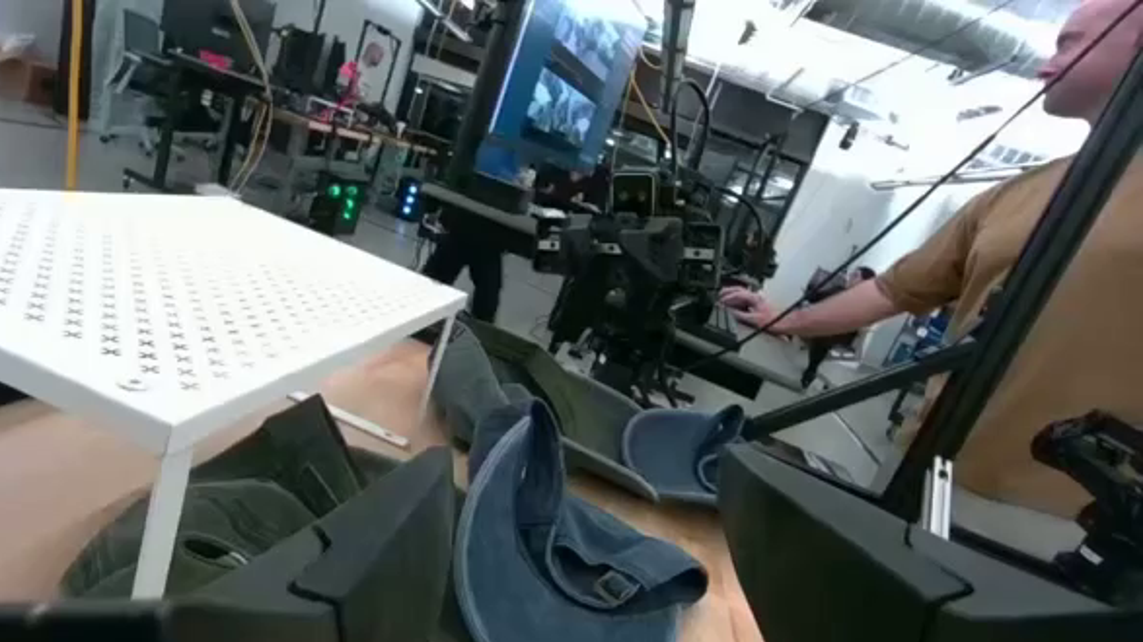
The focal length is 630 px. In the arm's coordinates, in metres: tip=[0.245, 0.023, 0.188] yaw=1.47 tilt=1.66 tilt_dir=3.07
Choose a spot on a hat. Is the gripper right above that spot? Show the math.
Hat: pixel (573, 586)
Going straight down, the gripper lands: below the image
Error right in the image ≈ 0.082 m
Error up in the image ≈ 0.242 m
Image right, in the arm's axes = (cos(yaw), sin(yaw)) = (cos(1.47), sin(1.47)) = (0.101, 0.995)
Image up, in the arm's axes = (-sin(yaw), cos(yaw)) = (-0.995, 0.101)
Move = error right × image right + error up × image up = 0.082 × (0.101, 0.995) + 0.242 × (-0.995, 0.101) = (-0.233, 0.106) m
Goal = tip + move = (0.245, 0.023) + (-0.233, 0.106) = (0.012, 0.129) m
Distance to move = √((-0.233)² + 0.106²) = 0.256 m
Lined up (within 0.02 m)? 0.256 ≥ 0.02, so no
